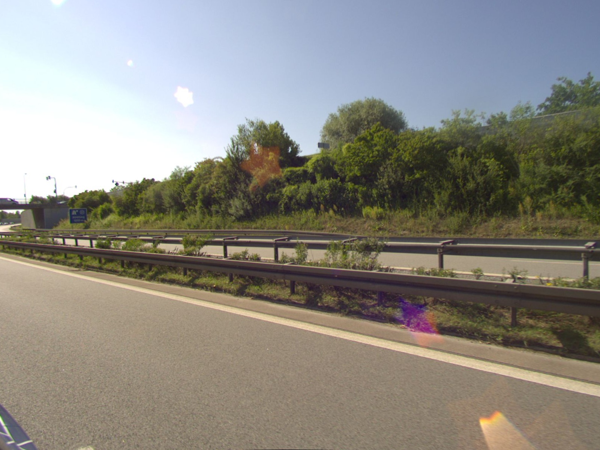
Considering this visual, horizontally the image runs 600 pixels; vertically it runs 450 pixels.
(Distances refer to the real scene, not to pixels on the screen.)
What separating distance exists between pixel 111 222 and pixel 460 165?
50944 millimetres

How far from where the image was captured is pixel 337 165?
29.7m

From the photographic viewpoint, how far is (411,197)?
25.2 metres

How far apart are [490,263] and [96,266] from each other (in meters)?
13.2

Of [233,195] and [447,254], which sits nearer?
[447,254]

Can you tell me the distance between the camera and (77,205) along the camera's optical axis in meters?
69.0

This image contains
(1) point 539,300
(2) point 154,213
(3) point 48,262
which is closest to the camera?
(1) point 539,300

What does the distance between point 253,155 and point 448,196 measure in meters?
20.4

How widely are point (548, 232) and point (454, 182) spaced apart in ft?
19.4

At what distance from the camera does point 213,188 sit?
1556 inches

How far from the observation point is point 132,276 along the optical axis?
1154 cm

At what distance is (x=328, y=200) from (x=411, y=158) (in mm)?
6938

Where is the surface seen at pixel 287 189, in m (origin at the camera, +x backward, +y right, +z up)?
(-32.44, -1.06, 3.00)

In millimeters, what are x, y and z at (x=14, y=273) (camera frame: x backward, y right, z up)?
(-13426, -10454, -1708)

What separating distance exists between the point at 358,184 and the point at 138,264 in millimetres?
19020

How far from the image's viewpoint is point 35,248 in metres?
18.7

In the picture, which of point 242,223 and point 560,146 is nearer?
point 560,146

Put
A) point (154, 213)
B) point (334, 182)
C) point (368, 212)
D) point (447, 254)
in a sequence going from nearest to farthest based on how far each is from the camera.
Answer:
point (447, 254) → point (368, 212) → point (334, 182) → point (154, 213)

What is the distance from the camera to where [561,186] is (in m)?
19.5

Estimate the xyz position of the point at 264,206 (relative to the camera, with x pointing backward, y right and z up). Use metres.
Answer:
(-33.35, -3.13, 1.65)

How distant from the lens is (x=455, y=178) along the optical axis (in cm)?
2293

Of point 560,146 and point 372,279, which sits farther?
point 560,146

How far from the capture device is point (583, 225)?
58.9 feet
